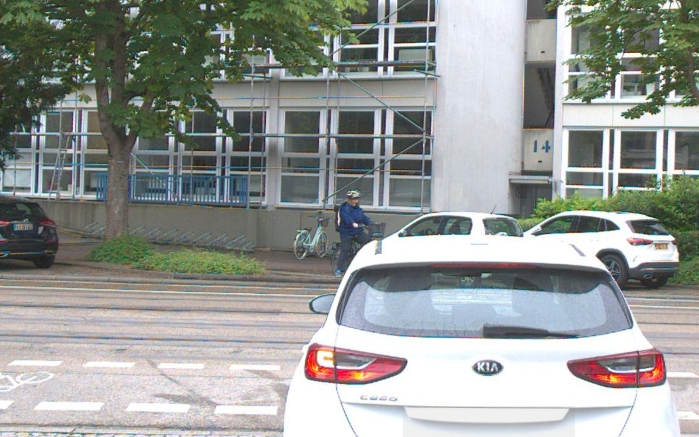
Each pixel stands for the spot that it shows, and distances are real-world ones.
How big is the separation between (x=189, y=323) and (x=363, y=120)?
24.5 meters

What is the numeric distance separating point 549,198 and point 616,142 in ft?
10.6

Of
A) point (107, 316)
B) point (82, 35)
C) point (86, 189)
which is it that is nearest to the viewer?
point (107, 316)

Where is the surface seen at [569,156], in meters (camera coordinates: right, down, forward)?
(7.61, -2.04, 35.61)

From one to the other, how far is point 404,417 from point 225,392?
5.14 metres

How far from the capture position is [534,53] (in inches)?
1444

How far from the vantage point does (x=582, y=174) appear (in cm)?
3827

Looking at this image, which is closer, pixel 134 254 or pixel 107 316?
pixel 107 316

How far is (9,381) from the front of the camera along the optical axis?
9.36 m

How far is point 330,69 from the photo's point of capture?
30.5 m

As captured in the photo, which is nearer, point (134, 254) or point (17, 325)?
point (17, 325)

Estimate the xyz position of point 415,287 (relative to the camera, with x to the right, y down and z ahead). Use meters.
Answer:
(0.29, 0.28, 4.52)

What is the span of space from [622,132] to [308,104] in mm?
13237

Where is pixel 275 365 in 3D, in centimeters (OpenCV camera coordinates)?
(-73, 140, 1047)

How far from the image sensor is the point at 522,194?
121 feet

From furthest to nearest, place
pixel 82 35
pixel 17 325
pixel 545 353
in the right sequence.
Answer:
1. pixel 82 35
2. pixel 17 325
3. pixel 545 353

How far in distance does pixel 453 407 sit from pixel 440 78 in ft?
86.1

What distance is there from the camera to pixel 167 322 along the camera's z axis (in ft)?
43.6

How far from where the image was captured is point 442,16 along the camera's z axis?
2992 cm

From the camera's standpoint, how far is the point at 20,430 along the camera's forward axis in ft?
25.2

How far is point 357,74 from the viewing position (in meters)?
31.5

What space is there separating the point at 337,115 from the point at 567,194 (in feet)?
30.8

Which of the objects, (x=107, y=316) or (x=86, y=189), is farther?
(x=86, y=189)
